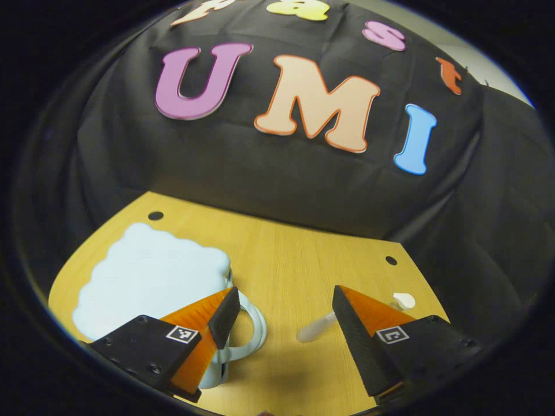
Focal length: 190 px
The wooden table near [294, 253] is how far from the camera? [m] No need to be exact. Leave out the unit.
0.56
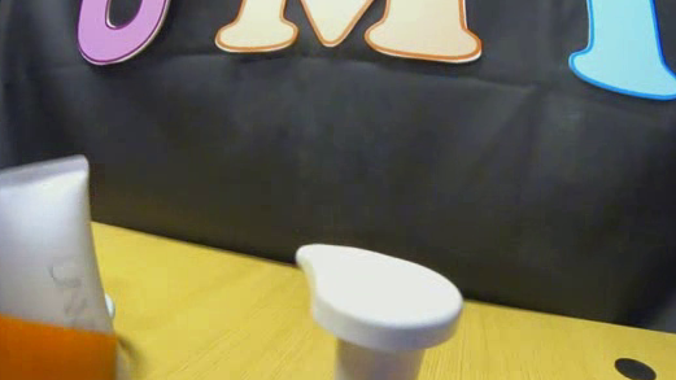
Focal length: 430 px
The tube near [36, 258] is how far from the camera? [m] No need to be exact. Leave out the unit.
0.12
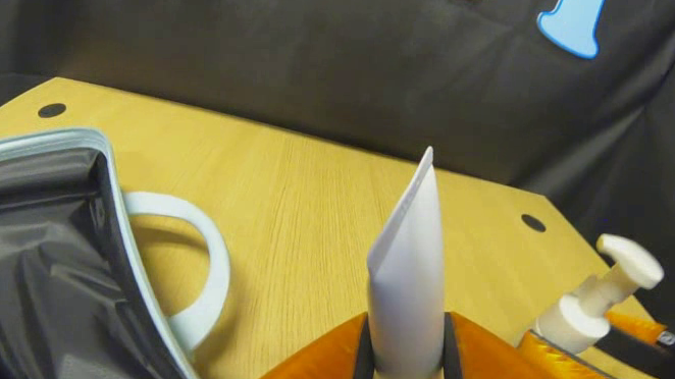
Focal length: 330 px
The white handle near [198, 269] is how far from the camera? [m] No need to be exact. Leave out the unit.
0.25
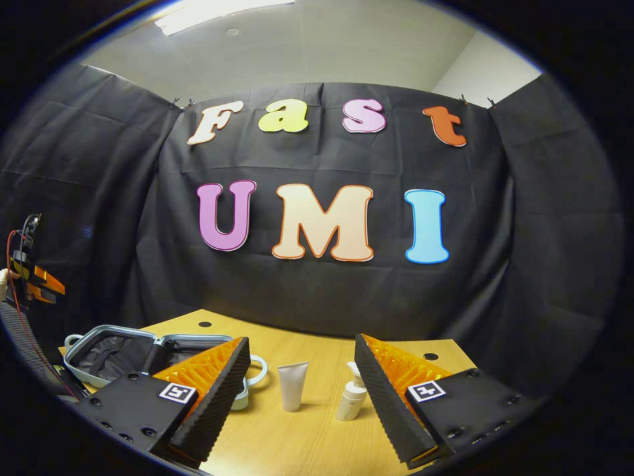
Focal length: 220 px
The small white pump bottle near [352, 399] is how far from the camera? [m] No need to be exact. Leave out the unit.
0.27
